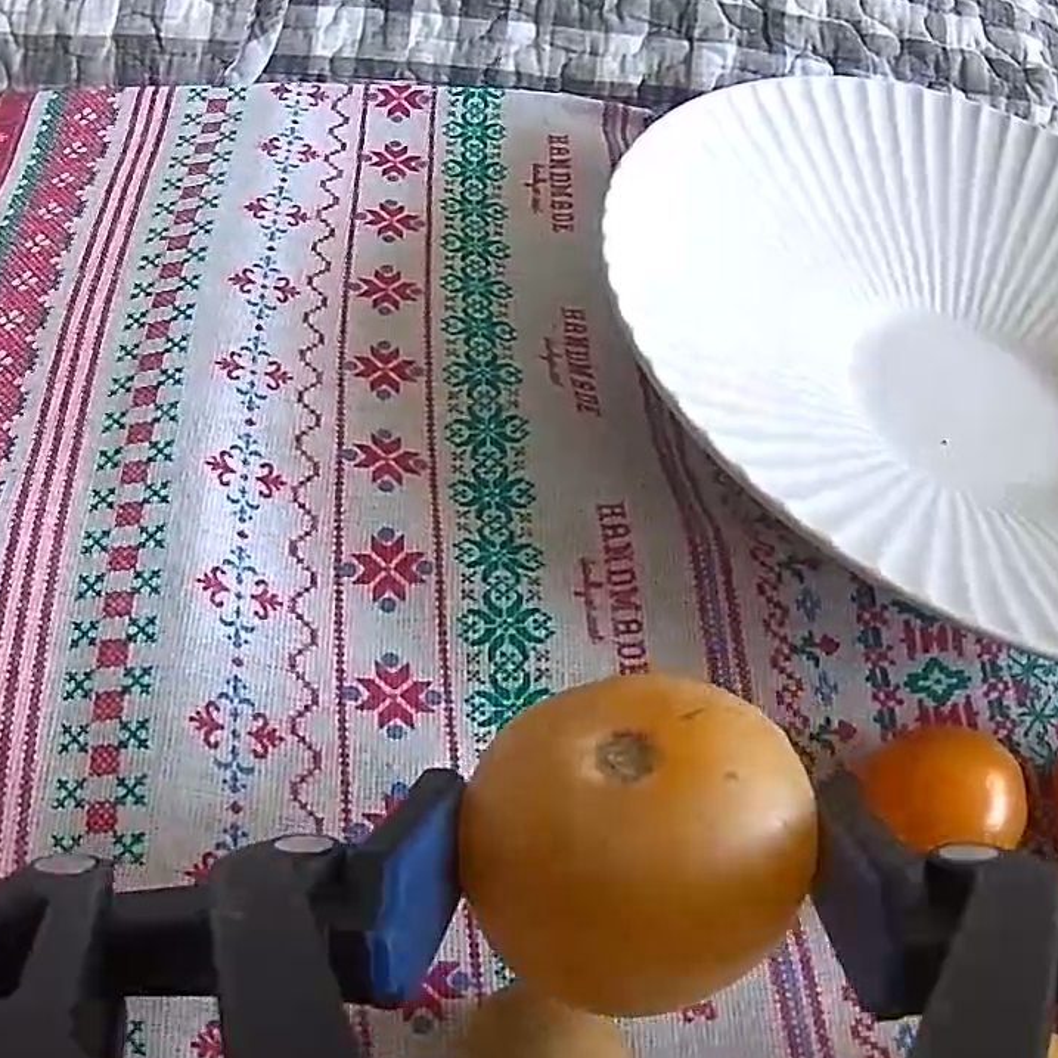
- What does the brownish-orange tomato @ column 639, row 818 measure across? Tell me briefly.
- Looks like 1.7 inches.
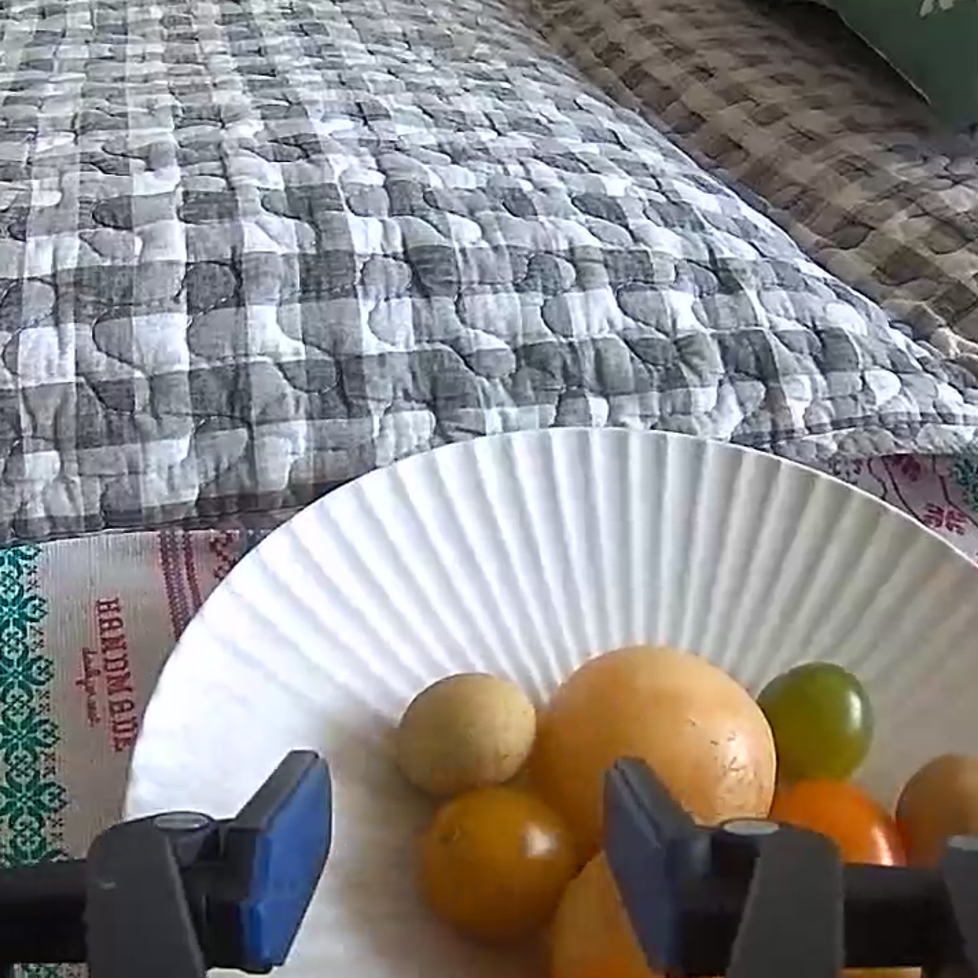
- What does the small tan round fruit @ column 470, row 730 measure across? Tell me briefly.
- Looks like 1.1 inches.
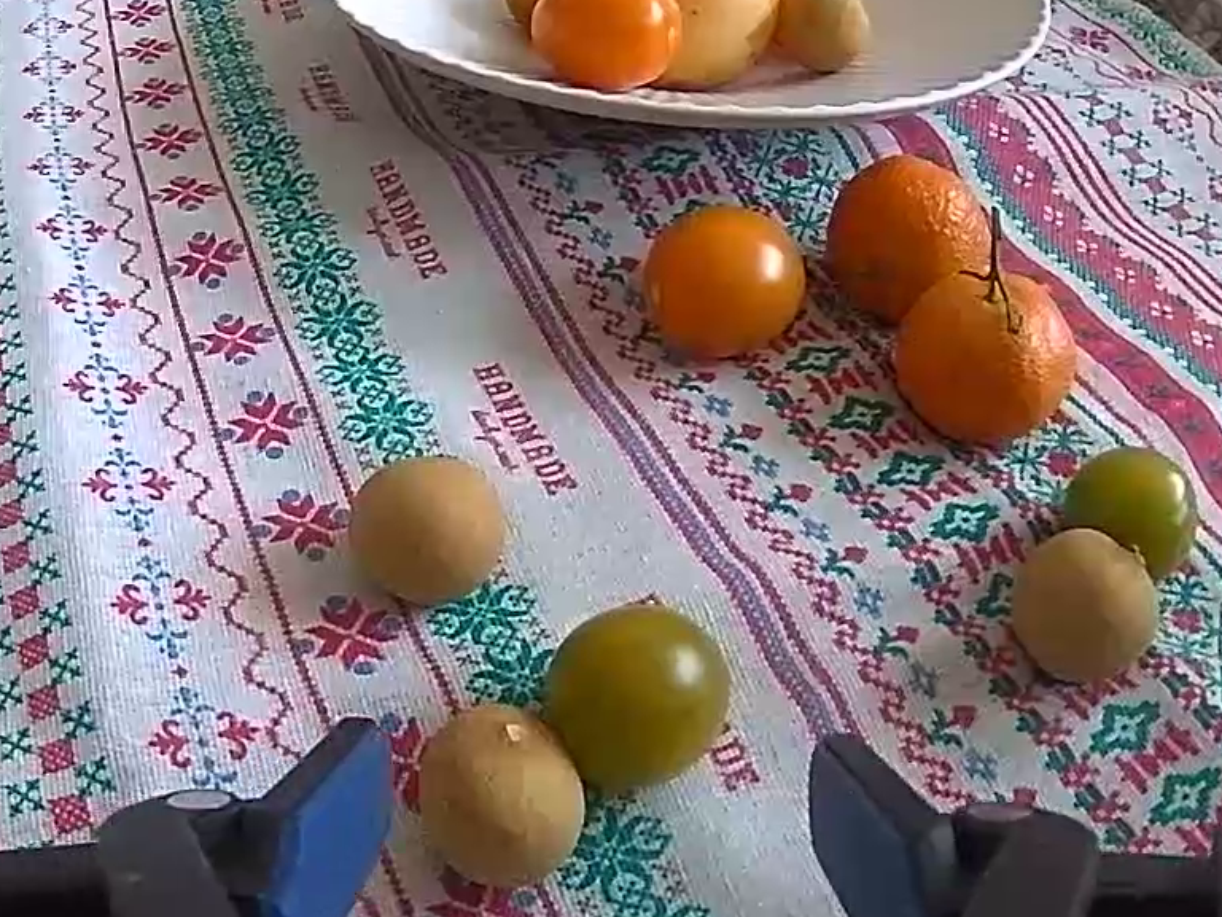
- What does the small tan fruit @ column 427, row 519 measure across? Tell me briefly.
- Looks like 1.1 inches.
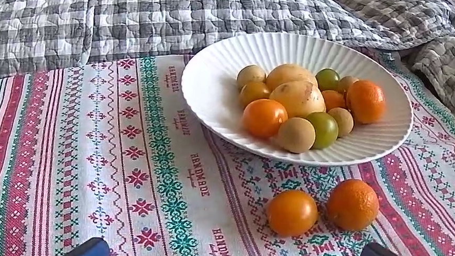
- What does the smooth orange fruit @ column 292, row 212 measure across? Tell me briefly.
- Looks like 1.4 inches.
